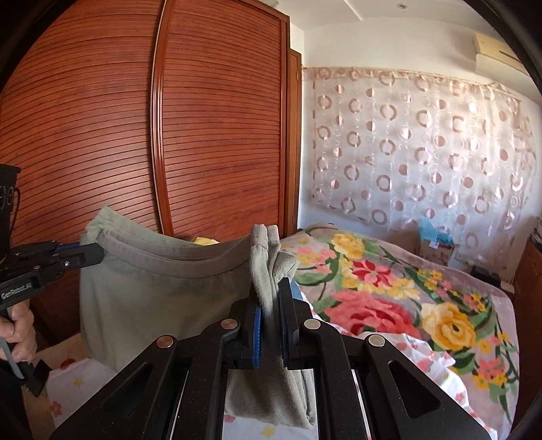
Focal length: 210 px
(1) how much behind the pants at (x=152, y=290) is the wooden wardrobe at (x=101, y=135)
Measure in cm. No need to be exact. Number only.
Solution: 32
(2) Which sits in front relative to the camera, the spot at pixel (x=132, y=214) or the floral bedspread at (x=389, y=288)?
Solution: spot at pixel (x=132, y=214)
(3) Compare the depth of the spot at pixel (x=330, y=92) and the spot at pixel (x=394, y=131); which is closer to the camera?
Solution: spot at pixel (x=394, y=131)
